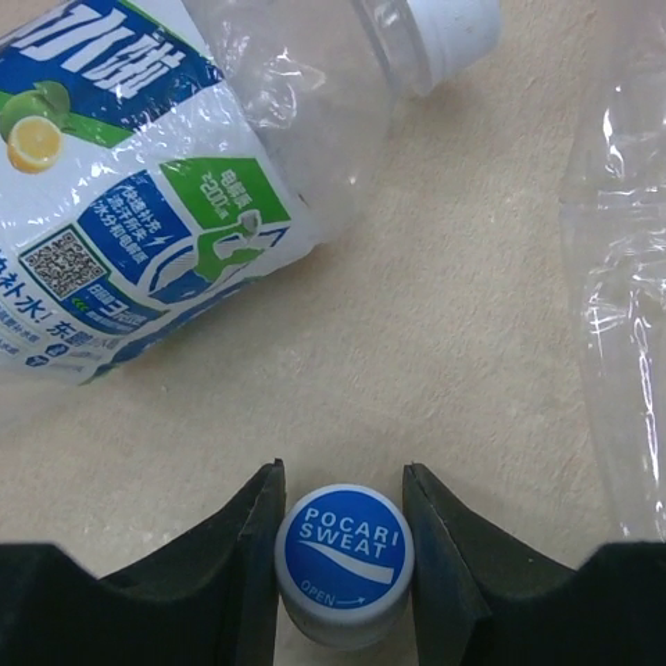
As pictured, is the bottle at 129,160 to the left or the right of the gripper fingers?

Left.

In the wrist camera image, does the bottle need to be moved right or left to be at the white cap at 346,541?

Right.

